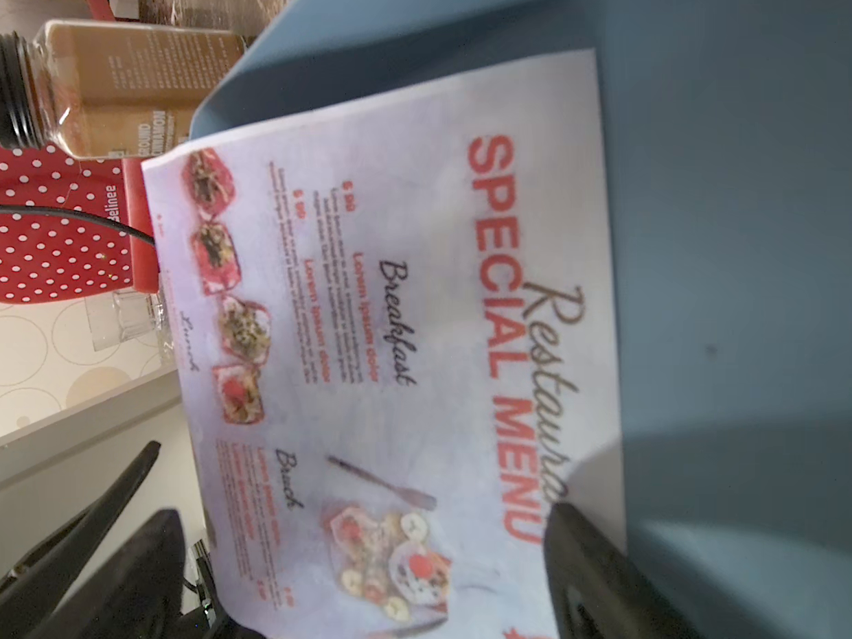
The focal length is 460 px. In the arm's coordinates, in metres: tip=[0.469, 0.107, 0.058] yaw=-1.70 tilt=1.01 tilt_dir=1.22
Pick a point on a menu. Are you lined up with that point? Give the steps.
Menu: at (386, 259)
Spot straight below the gripper: (440, 492)
Offset right in the image ≈ -0.015 m
Offset up in the image ≈ 0.050 m
Image right, in the arm's axes = (cos(yaw), sin(yaw)) = (cos(-1.70), sin(-1.70)) = (-0.129, -0.992)
Image up, in the arm's axes = (-sin(yaw), cos(yaw)) = (0.992, -0.129)
Move = offset right · image right + offset up · image up = -0.015 · (-0.129, -0.992) + 0.050 · (0.992, -0.129) = (0.052, 0.008) m
Goal = tip + move = (0.469, 0.107) + (0.052, 0.008) = (0.521, 0.115) m
Distance to move = √(0.052² + 0.008²) = 0.053 m
Lined up (within 0.02 m)? 0.053 ≥ 0.02, so no
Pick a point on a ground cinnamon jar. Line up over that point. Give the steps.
Ground cinnamon jar: at (101, 90)
Spot straight below the gripper: (440, 492)
Offset right in the image ≈ -0.156 m
Offset up in the image ≈ 0.089 m
Image right, in the arm's axes = (cos(yaw), sin(yaw)) = (cos(-1.70), sin(-1.70)) = (-0.129, -0.992)
Image up, in the arm's axes = (-sin(yaw), cos(yaw)) = (0.992, -0.129)
Move = offset right · image right + offset up · image up = -0.156 · (-0.129, -0.992) + 0.089 · (0.992, -0.129) = (0.108, 0.143) m
Goal = tip + move = (0.469, 0.107) + (0.108, 0.143) = (0.577, 0.250) m
Distance to move = √(0.108² + 0.143²) = 0.179 m
Lined up already (within 0.02 m)? 0.179 ≥ 0.02, so no
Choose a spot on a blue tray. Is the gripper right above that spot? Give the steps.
Blue tray: at (798, 4)
Spot straight below the gripper: (440, 492)
Offset right in the image ≈ 0.040 m
Offset up in the image ≈ 0.089 m
Image right, in the arm's axes = (cos(yaw), sin(yaw)) = (cos(-1.70), sin(-1.70)) = (-0.129, -0.992)
Image up, in the arm's axes = (-sin(yaw), cos(yaw)) = (0.992, -0.129)
Move = offset right · image right + offset up · image up = 0.040 · (-0.129, -0.992) + 0.089 · (0.992, -0.129) = (0.083, -0.051) m
Goal = tip + move = (0.469, 0.107) + (0.083, -0.051) = (0.552, 0.056) m
Distance to move = √(0.083² + (-0.051)²) = 0.097 m
Lined up (within 0.02 m)? 0.097 ≥ 0.02, so no
